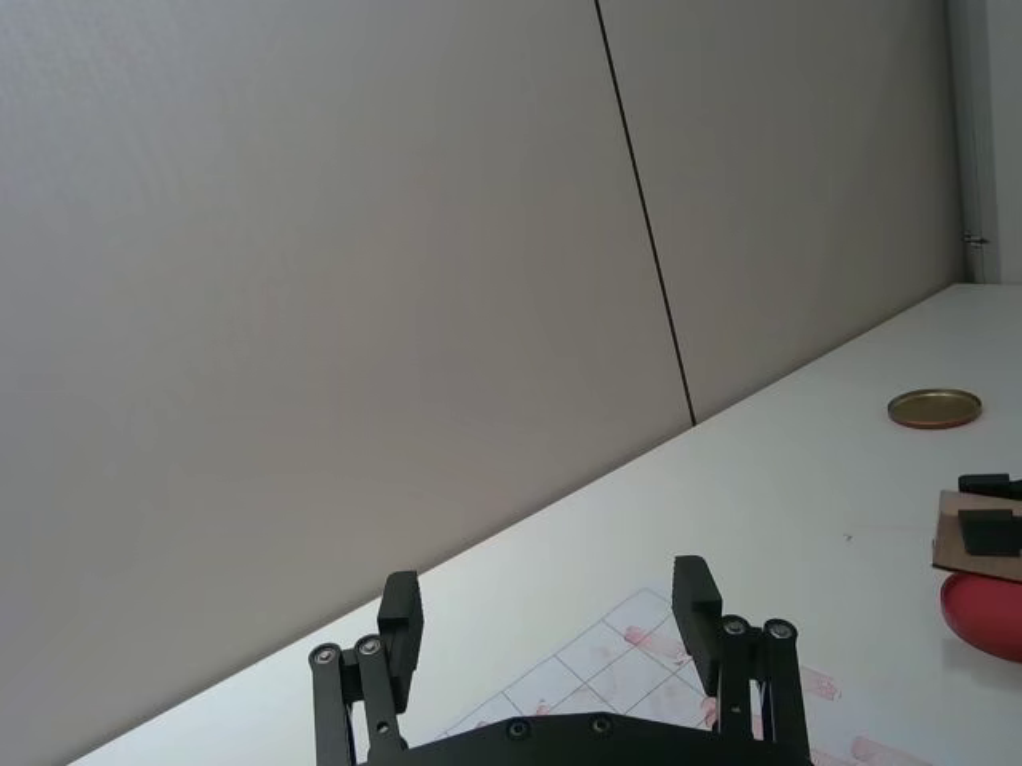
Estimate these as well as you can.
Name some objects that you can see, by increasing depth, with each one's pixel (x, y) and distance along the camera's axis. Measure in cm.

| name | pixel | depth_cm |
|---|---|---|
| red bowl | [984, 612] | 30.6 |
| gold jar lid | [933, 407] | 51.1 |

